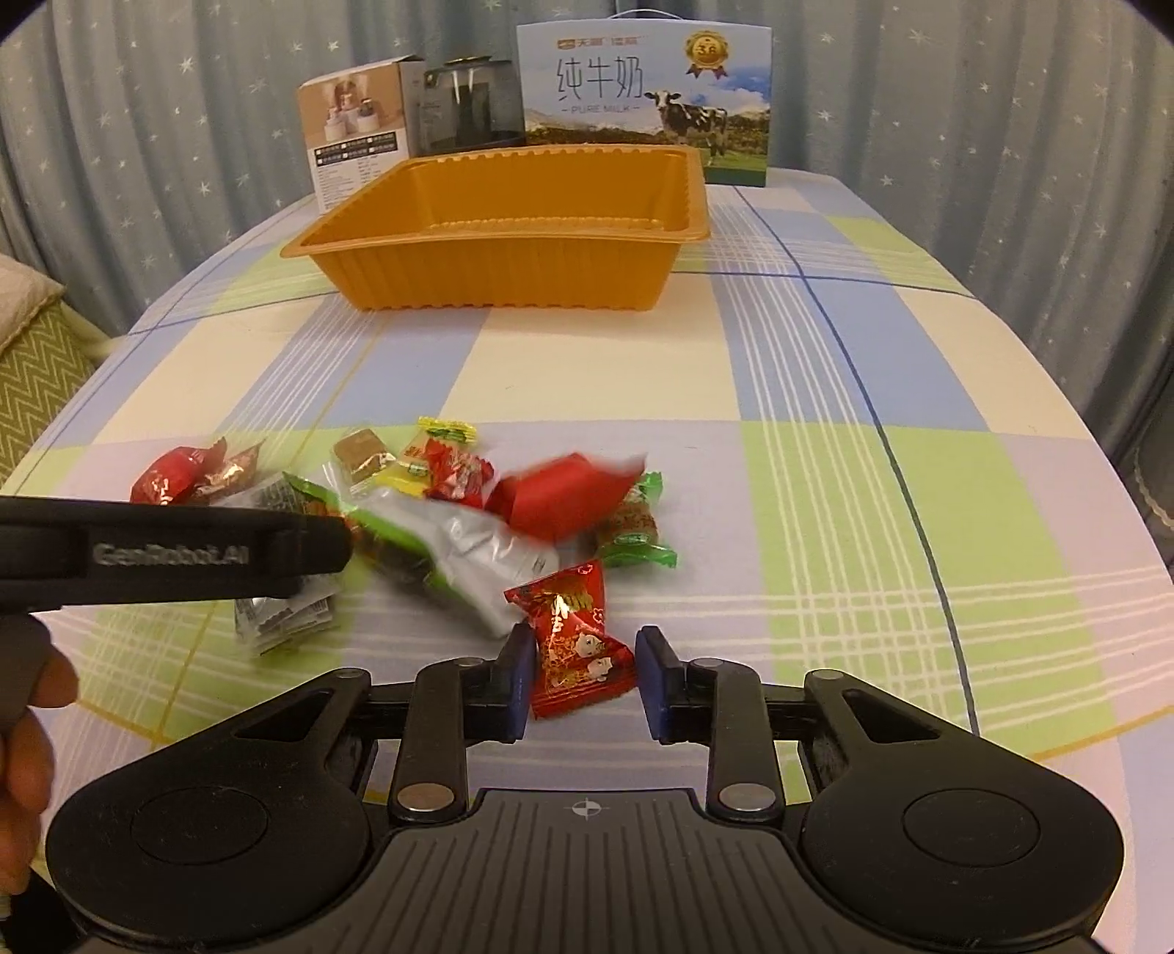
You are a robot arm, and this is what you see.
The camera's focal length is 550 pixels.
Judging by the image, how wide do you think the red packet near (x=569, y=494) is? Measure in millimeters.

25mm

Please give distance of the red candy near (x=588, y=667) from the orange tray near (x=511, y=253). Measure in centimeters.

24cm

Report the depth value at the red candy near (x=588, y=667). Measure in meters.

0.15m

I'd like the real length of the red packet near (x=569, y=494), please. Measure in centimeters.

5cm

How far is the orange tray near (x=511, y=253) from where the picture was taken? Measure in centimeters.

29cm

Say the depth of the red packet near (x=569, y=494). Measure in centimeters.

18cm

